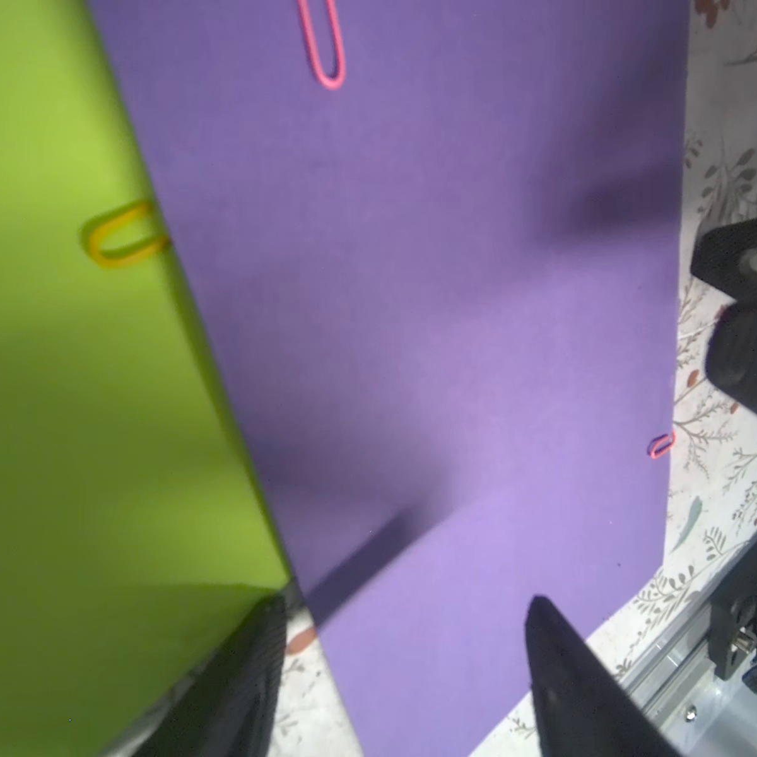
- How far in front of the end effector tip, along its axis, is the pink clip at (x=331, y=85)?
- 2.7 cm.
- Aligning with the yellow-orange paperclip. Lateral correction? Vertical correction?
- Left by 4.5 cm, up by 7.4 cm.
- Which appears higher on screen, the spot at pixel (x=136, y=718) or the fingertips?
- The fingertips.
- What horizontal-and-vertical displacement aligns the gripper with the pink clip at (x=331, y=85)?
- Left by 1.2 cm, up by 9.7 cm.
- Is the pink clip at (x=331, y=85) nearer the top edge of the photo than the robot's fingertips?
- Yes.
